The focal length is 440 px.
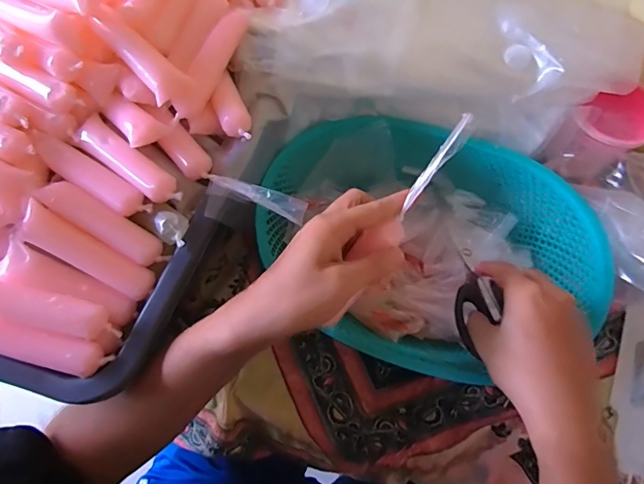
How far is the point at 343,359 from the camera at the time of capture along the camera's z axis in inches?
18.09

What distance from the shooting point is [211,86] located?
0.381 meters

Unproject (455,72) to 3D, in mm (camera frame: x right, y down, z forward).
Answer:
(127, -162, 430)

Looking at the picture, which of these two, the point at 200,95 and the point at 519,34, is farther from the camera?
the point at 519,34

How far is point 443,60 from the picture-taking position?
42.8 centimetres

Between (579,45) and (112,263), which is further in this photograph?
(579,45)

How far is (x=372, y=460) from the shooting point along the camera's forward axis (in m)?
0.428

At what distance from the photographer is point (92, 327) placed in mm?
316

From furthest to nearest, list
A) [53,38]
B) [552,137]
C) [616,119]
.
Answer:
[616,119] > [552,137] > [53,38]

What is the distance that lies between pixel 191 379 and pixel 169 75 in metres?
0.243

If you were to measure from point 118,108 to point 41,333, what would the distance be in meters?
0.188

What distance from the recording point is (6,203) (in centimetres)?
32.6

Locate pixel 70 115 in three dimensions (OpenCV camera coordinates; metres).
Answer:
(-0.212, -0.107, 0.362)

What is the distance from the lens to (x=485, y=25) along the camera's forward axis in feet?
1.418

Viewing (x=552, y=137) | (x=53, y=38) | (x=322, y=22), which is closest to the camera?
(x=53, y=38)

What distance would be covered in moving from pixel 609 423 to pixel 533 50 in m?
0.367

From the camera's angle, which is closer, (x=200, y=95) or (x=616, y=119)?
(x=200, y=95)

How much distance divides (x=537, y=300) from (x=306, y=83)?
0.849 feet

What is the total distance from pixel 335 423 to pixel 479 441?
0.139 meters

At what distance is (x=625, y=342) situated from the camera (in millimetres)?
456

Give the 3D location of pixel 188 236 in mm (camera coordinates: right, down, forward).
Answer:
(-108, -5, 352)

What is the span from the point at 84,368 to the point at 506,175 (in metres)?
0.416

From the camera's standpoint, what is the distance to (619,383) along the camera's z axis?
1.455ft
